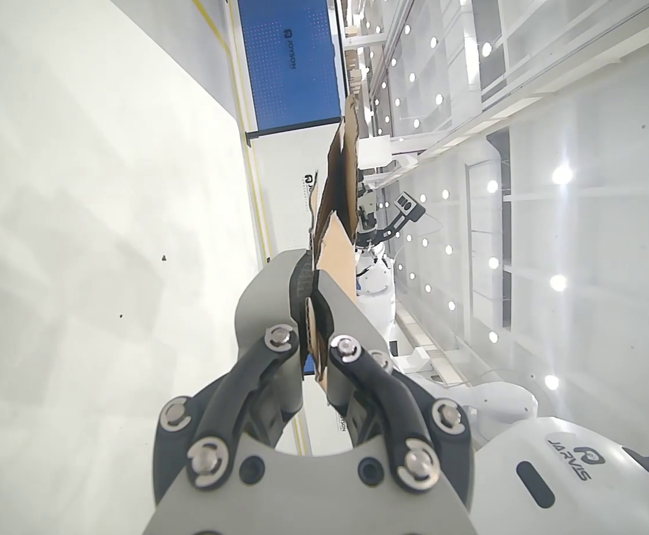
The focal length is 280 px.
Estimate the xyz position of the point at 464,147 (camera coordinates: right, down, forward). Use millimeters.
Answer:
(2703, -2314, 5439)

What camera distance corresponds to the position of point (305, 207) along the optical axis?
3.165 meters

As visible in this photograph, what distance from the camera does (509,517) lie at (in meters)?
0.322

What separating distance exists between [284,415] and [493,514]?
43.0 centimetres

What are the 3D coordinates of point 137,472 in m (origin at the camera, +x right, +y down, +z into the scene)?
(-0.179, 0.197, 0.243)

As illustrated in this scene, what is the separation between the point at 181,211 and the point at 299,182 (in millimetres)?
2870

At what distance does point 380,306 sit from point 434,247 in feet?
22.230

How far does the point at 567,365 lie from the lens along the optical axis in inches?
155.51

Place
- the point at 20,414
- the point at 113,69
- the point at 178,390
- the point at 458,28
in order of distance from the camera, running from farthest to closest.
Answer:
the point at 458,28
the point at 178,390
the point at 113,69
the point at 20,414

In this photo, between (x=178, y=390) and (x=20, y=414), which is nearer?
(x=20, y=414)

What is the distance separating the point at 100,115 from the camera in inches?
9.83

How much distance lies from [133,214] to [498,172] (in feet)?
18.819

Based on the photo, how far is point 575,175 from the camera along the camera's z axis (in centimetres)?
357.2

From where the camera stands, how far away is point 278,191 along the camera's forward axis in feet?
10.348

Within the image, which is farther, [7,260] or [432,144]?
[432,144]

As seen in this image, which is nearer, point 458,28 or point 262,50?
point 262,50

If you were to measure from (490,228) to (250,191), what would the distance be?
14.465 ft

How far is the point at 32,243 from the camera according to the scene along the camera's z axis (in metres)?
0.175

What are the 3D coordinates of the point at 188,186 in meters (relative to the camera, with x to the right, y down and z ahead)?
(-0.207, -0.123, 0.416)

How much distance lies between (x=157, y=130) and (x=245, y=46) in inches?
134.01

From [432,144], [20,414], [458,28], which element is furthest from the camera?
[432,144]

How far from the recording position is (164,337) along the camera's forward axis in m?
0.318

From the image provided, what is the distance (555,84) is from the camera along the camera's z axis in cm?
341.9
